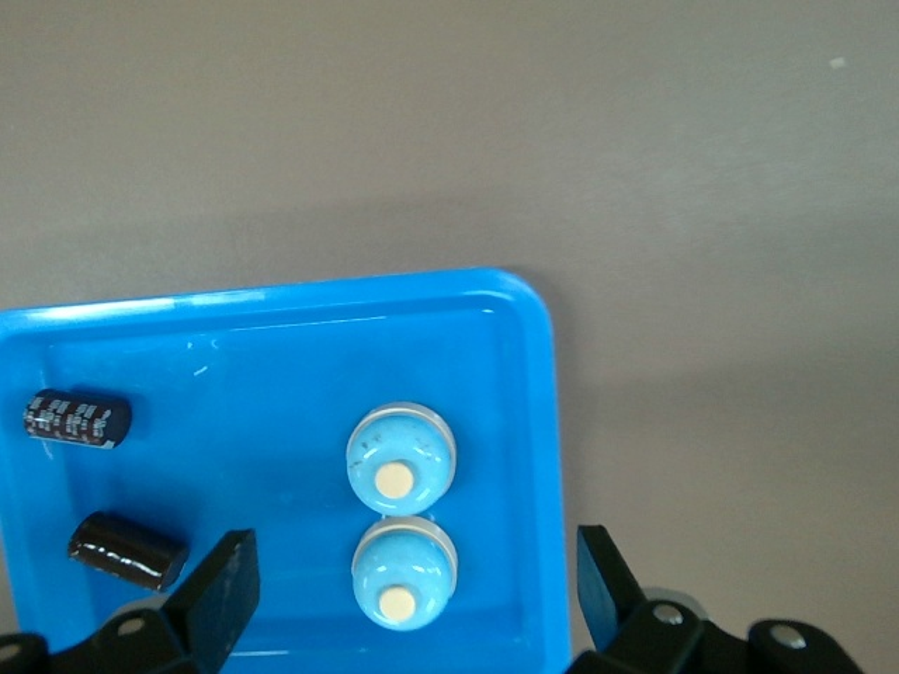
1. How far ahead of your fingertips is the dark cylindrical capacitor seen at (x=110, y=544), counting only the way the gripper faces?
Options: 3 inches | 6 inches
6 inches
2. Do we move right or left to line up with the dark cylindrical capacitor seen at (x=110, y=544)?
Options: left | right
left
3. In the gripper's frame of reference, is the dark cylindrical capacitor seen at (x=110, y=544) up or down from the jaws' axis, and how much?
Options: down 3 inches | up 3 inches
down 3 inches
